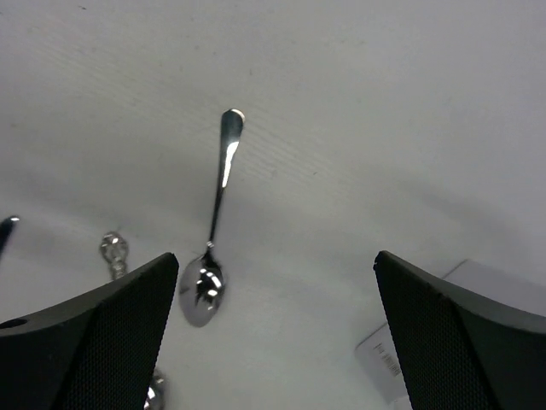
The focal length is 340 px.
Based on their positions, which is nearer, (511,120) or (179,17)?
(179,17)

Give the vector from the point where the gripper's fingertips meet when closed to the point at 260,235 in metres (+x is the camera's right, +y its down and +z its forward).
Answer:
(-0.014, 0.002, 0.125)

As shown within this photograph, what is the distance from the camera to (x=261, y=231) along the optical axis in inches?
10.81

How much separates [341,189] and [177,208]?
13.3 centimetres

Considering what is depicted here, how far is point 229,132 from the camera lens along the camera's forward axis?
259 mm

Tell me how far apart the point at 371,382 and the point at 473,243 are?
6.31 inches

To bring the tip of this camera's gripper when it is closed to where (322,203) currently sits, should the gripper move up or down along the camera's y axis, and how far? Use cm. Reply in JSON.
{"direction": "up", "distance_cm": 2.3}

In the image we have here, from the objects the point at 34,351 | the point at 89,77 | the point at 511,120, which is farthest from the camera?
the point at 511,120

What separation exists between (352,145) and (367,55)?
7.2cm

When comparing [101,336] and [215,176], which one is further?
[215,176]

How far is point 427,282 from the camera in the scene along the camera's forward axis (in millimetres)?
102

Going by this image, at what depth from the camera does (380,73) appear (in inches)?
10.66

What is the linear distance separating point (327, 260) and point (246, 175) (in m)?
0.10

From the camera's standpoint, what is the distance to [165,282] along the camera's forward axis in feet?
0.43

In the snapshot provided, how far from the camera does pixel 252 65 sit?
0.25m

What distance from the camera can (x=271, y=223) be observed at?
0.28 metres

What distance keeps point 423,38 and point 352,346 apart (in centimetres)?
27.1

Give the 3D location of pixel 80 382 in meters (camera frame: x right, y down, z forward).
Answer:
(-0.045, 0.039, 0.076)

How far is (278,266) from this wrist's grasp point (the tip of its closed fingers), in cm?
13.5

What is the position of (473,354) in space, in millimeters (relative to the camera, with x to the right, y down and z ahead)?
(43, 32, 74)

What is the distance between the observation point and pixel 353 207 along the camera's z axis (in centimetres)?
28.4

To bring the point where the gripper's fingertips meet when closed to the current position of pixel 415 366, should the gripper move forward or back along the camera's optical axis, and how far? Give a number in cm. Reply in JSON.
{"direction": "back", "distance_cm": 4.3}

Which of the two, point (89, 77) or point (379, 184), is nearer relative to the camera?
point (89, 77)

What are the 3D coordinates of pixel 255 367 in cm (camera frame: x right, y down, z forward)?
(-2.1, 13.7, 29.2)

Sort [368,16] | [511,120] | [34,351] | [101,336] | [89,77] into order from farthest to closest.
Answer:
[511,120], [368,16], [89,77], [101,336], [34,351]

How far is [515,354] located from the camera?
0.06 meters

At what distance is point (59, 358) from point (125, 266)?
20.7cm
